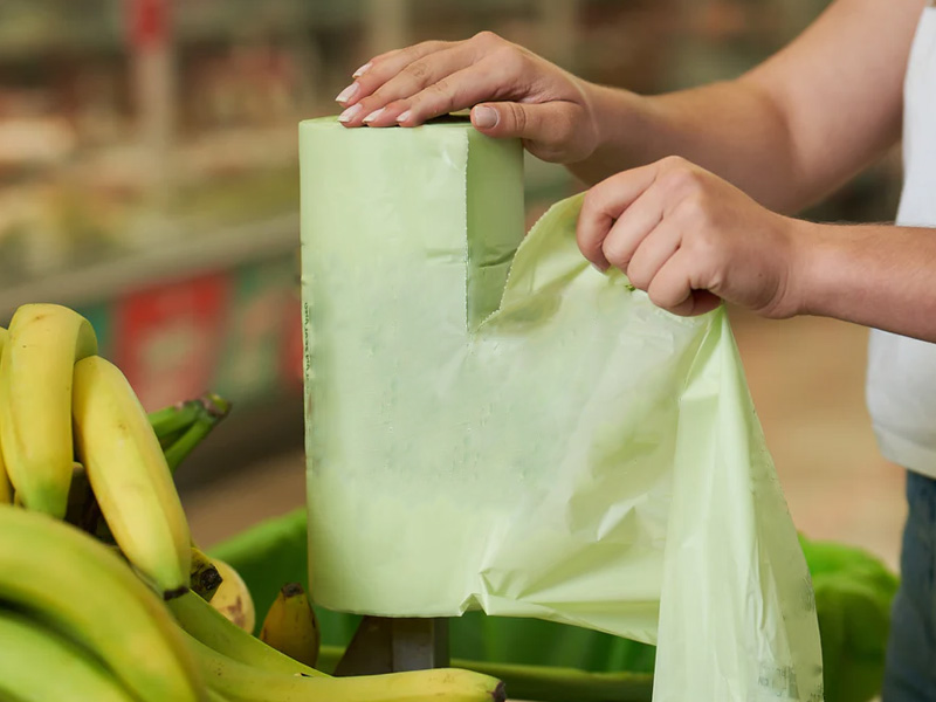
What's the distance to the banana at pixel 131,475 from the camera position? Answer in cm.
113.1 cm.
